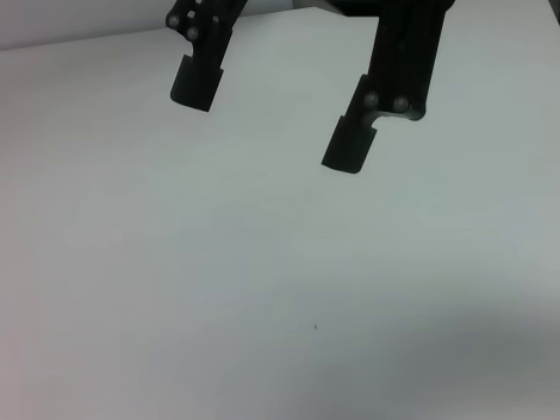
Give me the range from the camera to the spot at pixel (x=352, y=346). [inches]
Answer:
roughly 21.1 in
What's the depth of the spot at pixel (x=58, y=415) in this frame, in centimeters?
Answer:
roughly 53.3 cm
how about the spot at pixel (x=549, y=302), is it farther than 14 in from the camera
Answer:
yes
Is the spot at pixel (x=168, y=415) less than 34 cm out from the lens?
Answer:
no
